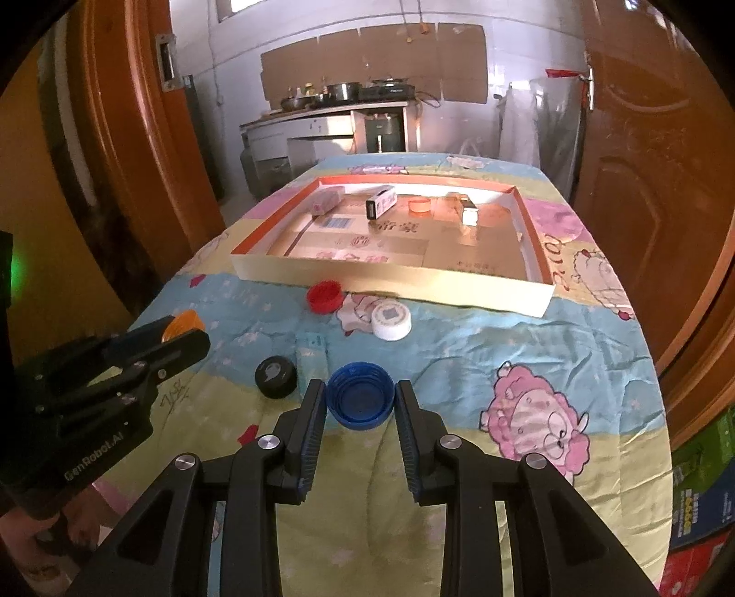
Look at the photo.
> If an ultrasonic sensor beside the lens pinged both, which echo would return last: the red cap located at (325,295) or the blue cap located at (361,388)?
the red cap
> If a function returns true when its first argument is nearer the camera, does `check(the blue cap located at (361,388), the black cap located at (276,372))` return true?
yes
